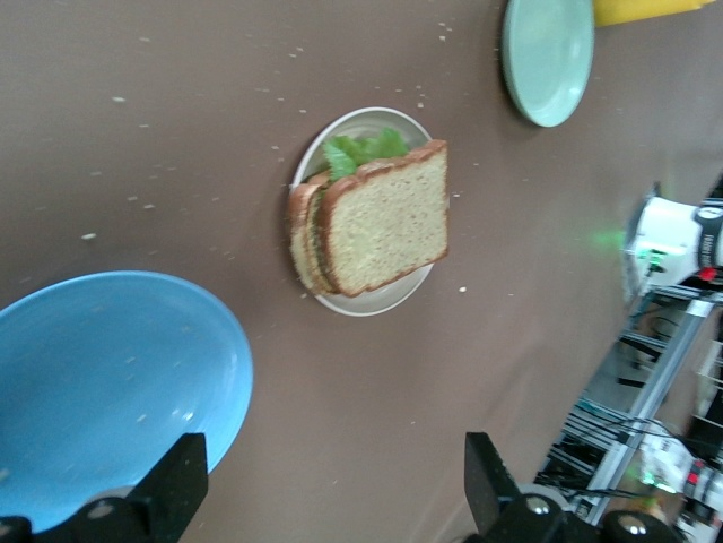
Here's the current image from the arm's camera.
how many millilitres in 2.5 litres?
2.5 litres is 2500 millilitres.

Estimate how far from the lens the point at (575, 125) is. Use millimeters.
672 mm

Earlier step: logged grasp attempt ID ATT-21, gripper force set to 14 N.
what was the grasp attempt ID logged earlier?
ATT-21

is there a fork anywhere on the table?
No, no fork visible.

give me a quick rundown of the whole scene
A sandwich with leafy greens sits on a small pale plate on a brown, crumb-strewn surface, with a large blue dish on the left and a pale green plate near the top. Black gripper fingers show at the bottom edge. Metal framing and white robot-like hardware with green lights are on the right.

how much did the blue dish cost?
Can't tell the price of the blue dish from a photo.

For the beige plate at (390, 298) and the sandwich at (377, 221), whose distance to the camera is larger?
the beige plate

